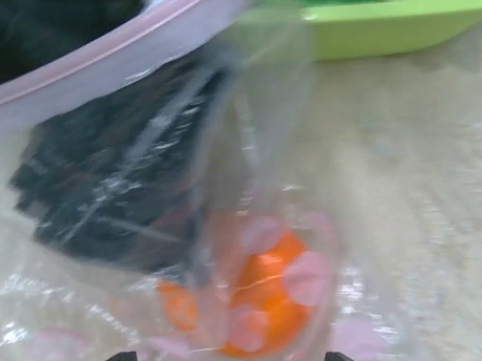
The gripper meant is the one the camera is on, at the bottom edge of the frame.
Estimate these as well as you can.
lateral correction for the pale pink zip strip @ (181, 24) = Left
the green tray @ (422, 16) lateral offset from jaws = Right: 9 cm
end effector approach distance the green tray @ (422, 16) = 15 cm
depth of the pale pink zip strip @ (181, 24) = 13 cm
